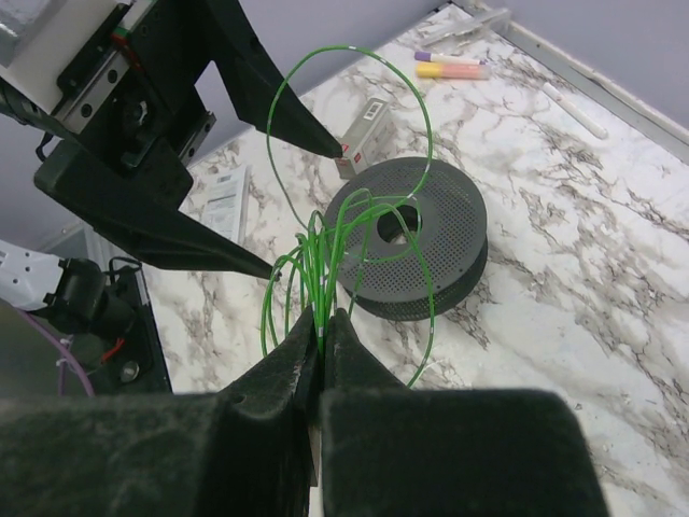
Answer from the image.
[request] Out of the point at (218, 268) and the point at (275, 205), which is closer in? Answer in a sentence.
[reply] That would be the point at (218, 268).
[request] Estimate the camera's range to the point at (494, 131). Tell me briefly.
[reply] About 0.605 m from the camera.
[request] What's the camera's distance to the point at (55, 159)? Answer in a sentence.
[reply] I'd estimate 0.162 m.
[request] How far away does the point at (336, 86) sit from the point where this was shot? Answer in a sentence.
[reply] The depth is 0.753 m.
